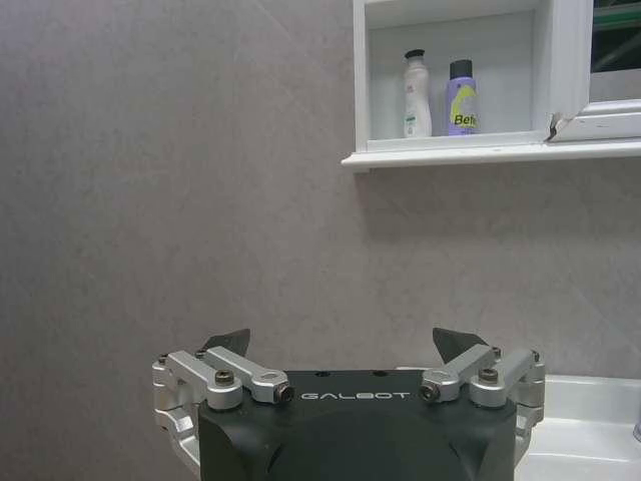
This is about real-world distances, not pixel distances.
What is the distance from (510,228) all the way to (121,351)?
83.9 cm

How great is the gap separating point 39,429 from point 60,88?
80.9 centimetres

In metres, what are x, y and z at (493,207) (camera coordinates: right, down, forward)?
(0.290, -0.060, 0.668)

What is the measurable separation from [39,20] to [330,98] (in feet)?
2.196

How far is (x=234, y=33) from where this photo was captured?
746mm

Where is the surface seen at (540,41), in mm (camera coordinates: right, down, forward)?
(329, -305, 593)

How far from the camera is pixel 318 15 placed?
702 millimetres

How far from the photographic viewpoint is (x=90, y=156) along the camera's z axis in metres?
0.852

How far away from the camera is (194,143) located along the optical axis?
789 millimetres

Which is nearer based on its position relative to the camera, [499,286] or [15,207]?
[499,286]

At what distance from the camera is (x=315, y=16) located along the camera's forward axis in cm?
70.4

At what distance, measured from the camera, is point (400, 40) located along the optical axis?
0.682 meters

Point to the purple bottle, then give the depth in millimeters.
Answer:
[463, 96], 611 millimeters

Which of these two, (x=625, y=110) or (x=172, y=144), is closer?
(x=625, y=110)

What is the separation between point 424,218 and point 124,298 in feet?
2.153

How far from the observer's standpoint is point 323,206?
2.409ft

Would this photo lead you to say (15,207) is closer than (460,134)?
No

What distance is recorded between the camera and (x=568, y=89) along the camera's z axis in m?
0.531
